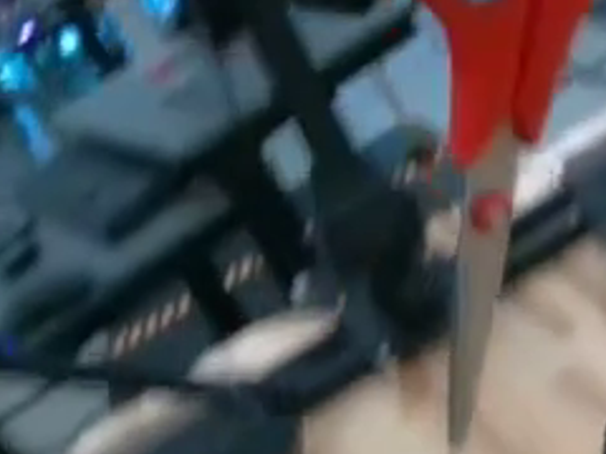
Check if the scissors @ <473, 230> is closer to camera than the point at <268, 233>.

Yep.

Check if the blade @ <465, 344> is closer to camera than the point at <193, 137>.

Yep.

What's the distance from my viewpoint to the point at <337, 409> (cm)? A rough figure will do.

71 centimetres.

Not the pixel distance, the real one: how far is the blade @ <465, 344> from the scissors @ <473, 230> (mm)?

42 millimetres.

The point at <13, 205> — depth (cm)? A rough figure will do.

141 centimetres.

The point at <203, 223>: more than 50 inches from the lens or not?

Nope.

